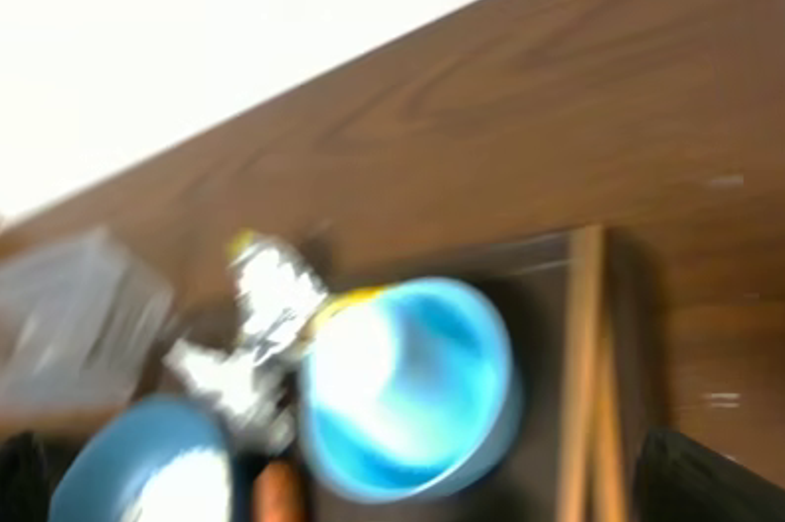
The light-blue bowl at (368,479) closer than 10 centimetres to the fingertips? -> No
